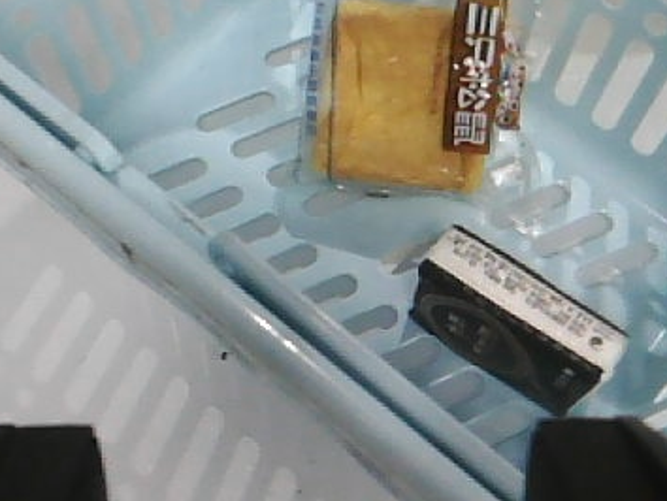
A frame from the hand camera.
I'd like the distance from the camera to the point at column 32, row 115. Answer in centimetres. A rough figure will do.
Close to 23 cm.
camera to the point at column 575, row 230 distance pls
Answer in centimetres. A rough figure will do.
It's about 41 cm away.
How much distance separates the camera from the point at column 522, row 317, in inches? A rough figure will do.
Close to 13 in.
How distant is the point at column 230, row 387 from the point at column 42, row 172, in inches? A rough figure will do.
Just about 7 in.
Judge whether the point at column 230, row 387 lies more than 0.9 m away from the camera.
no
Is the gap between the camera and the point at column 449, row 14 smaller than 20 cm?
no
